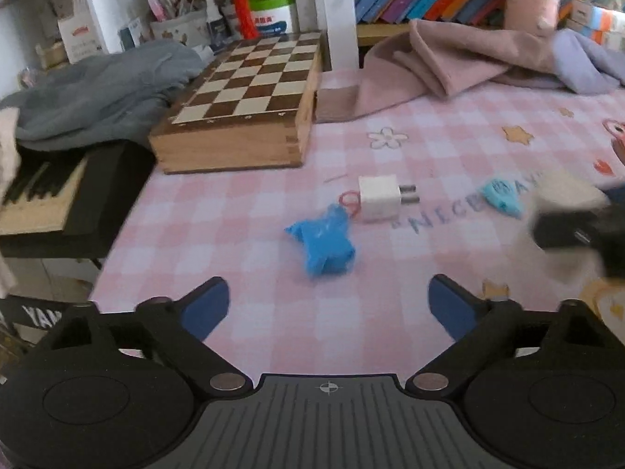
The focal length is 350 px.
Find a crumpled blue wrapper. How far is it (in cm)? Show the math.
Position in the image: (325, 242)
Opposite edges: (315, 218), (343, 272)
Size in the image = √((343 - 315)² + (272 - 218)²) = 61 px
Actual size ≈ 4.1 cm
Distance = focal length · actual size / size in the image = 350 · 4.1 / 61 = 23.5 cm
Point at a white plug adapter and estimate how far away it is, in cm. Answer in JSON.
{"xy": [380, 197], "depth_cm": 24.6}
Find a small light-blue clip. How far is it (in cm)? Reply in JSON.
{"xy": [501, 195], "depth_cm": 25.2}
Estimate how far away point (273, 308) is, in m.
0.213
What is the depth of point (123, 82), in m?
0.354
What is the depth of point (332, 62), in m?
0.473
